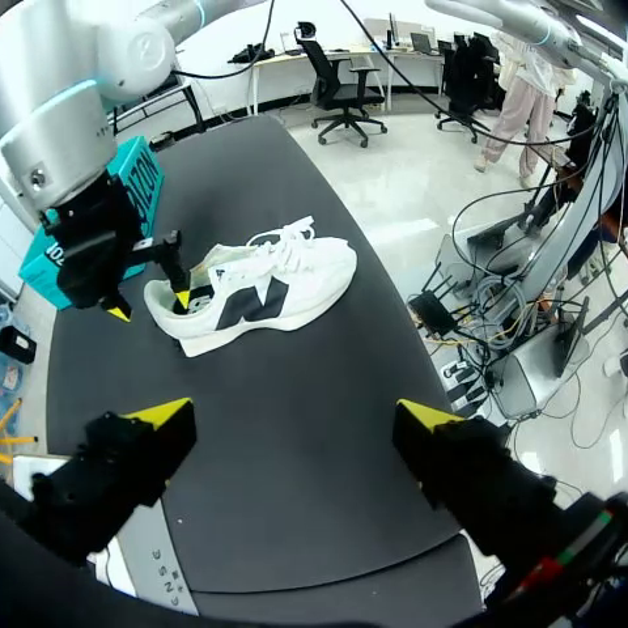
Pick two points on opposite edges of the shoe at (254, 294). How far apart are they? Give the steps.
Physical size ≈ 11.1 cm
Endpoints: (240, 246), (265, 327)
Apparent size = √((265 − 240)² + (327 − 246)²) = 85 px
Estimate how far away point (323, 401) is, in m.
0.329
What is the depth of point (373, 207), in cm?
154.6
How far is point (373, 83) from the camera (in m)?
2.272
